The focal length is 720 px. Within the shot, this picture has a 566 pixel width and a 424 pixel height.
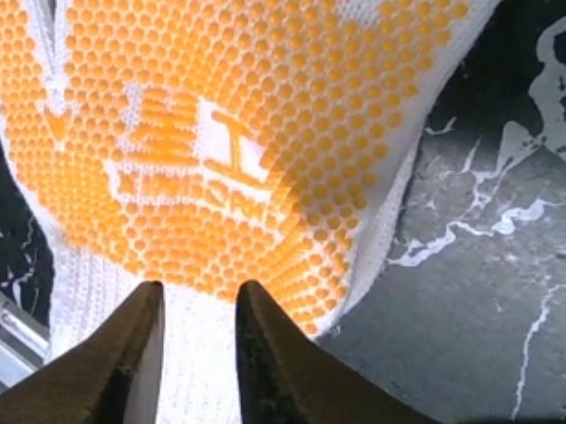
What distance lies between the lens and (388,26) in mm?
157

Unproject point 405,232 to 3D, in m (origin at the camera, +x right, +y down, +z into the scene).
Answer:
(0.032, 0.005, 0.193)

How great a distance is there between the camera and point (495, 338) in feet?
0.64

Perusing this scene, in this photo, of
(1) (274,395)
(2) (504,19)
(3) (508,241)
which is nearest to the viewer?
(1) (274,395)

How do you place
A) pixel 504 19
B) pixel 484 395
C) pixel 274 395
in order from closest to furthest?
pixel 274 395
pixel 504 19
pixel 484 395

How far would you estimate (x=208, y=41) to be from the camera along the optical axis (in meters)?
0.17

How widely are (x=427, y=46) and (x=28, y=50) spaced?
10.8 centimetres

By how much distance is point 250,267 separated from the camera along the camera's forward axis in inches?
7.62

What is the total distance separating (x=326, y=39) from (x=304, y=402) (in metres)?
0.10

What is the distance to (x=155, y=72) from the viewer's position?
184mm

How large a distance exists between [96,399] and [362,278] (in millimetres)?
117

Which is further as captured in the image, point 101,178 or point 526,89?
point 101,178

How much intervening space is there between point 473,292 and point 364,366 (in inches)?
1.66

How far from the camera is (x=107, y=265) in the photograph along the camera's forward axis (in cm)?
21.2

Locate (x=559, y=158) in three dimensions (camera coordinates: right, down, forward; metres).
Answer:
(0.063, -0.012, 0.170)

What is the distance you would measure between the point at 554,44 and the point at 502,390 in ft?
0.31

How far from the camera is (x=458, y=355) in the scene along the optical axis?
0.20m

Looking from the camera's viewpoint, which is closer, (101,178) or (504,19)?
(504,19)

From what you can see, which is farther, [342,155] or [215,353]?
[215,353]

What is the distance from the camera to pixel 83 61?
0.612 feet

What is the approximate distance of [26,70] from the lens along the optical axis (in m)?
0.20

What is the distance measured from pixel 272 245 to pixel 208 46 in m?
0.05

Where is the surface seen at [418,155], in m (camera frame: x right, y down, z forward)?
(0.033, -0.014, 0.183)
